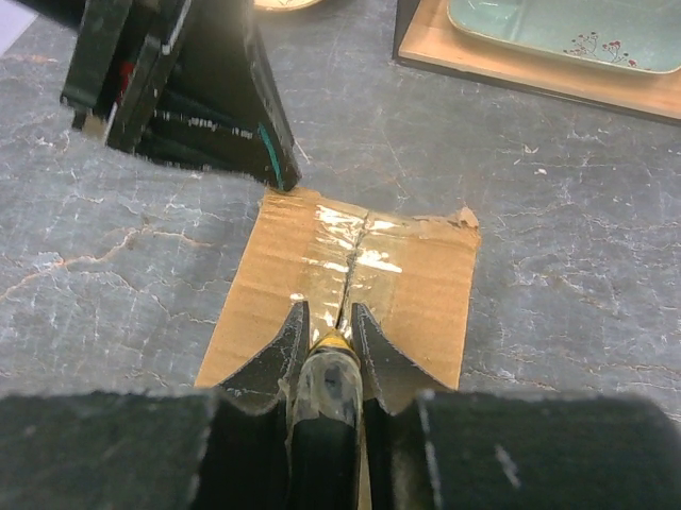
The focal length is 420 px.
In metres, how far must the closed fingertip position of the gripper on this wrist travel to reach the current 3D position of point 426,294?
0.06

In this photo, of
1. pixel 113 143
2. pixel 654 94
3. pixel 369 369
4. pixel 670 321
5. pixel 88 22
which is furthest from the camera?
pixel 654 94

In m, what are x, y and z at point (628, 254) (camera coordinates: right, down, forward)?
(0.236, -0.001, 0.335)

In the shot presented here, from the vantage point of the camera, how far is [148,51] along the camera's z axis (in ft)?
0.45

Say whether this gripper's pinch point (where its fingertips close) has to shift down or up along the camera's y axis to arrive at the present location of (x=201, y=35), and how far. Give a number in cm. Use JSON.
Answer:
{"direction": "up", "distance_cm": 9.9}

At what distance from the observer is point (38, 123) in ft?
1.42

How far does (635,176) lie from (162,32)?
1.286 feet

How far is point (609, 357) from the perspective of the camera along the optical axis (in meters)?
0.30

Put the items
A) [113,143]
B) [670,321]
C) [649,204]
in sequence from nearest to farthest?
[113,143] → [670,321] → [649,204]

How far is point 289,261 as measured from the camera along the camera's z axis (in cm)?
20.2

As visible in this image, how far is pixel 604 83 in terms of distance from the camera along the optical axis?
1.262 feet

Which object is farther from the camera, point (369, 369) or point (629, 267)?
point (629, 267)

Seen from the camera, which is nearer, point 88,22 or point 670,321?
point 88,22

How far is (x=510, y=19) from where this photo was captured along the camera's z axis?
1.334 feet

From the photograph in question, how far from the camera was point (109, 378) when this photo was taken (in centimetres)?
32.2

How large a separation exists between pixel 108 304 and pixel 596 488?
15.05 inches

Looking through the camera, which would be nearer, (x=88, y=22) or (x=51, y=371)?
(x=88, y=22)

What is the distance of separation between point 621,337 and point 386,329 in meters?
0.23

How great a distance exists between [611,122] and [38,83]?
597mm

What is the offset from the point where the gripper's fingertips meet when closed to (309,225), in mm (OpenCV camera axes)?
(-13, -36, 59)

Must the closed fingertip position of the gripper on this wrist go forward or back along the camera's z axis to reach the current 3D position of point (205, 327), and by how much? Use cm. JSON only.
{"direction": "forward", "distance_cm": 18.4}

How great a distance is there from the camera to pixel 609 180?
0.36 m

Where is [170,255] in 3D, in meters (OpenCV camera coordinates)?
(-0.146, 0.000, 0.361)

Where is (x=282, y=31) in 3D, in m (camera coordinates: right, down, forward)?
(-0.063, -0.252, 0.463)

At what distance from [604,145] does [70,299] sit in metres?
0.49

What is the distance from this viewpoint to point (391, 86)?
16.56 inches

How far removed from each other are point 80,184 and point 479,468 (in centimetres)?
45.8
